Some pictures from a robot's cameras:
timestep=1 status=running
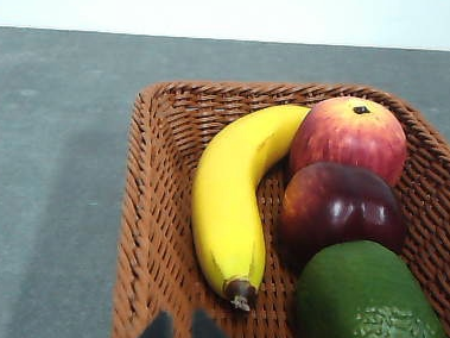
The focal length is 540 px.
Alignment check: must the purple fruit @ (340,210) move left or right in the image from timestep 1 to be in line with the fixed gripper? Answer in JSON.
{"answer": "left"}

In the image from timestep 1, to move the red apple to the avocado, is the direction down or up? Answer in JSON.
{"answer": "down"}

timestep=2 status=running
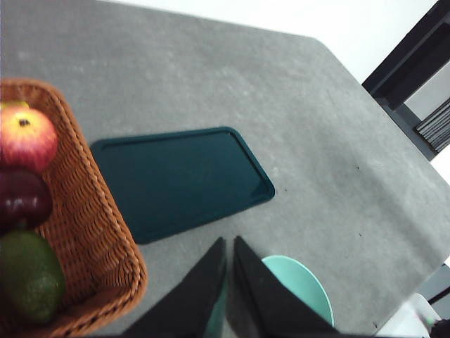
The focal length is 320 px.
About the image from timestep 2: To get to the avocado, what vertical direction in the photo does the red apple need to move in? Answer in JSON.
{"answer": "down"}

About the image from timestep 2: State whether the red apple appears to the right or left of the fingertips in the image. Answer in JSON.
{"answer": "left"}

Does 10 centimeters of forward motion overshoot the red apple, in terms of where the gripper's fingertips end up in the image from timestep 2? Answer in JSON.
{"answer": false}

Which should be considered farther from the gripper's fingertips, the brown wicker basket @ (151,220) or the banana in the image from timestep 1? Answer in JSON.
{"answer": "banana"}

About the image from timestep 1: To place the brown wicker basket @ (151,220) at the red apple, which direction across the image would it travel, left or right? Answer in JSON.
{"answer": "right"}

